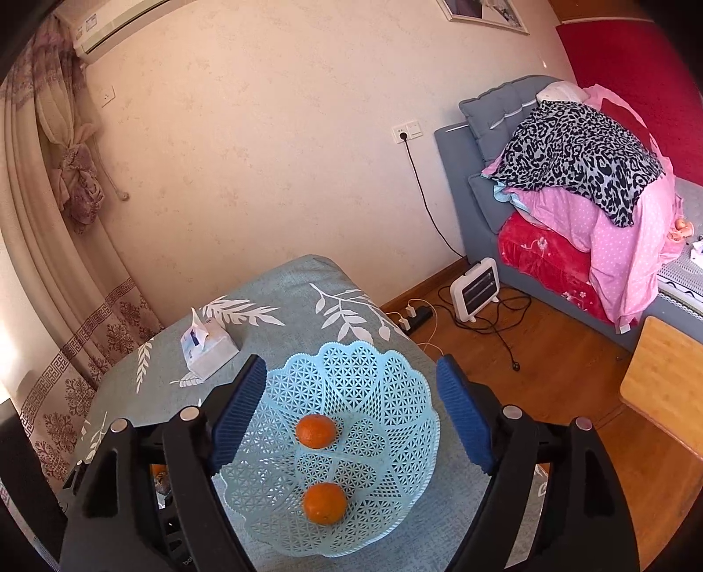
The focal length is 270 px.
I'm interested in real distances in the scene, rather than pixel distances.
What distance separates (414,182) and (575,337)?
111.8 centimetres

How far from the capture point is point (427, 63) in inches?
42.48

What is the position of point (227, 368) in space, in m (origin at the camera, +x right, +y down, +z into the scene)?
(-0.204, 0.134, 0.411)

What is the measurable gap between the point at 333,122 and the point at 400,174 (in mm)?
426

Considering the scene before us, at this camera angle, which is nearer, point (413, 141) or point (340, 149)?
point (340, 149)

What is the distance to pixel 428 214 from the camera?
1.416 meters

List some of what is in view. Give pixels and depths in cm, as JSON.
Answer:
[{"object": "light blue lattice basket", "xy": [395, 387], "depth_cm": 24.0}, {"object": "tissue pack", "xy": [206, 347], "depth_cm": 40.3}, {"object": "small heater", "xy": [476, 290], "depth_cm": 121.3}]

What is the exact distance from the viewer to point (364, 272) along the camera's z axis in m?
1.405

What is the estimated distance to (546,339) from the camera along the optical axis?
953mm

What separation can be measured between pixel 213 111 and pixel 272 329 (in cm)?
104.9

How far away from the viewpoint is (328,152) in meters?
1.133

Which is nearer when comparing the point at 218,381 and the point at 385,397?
the point at 385,397

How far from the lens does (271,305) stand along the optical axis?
532 millimetres

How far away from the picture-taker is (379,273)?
1.440m

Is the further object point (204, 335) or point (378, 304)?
point (378, 304)

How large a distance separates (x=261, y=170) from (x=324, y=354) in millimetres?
1038

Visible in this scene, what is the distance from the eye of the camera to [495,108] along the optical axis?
104.3 cm

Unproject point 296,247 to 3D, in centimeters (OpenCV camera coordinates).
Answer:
(-24.0, -19.0, 124.0)
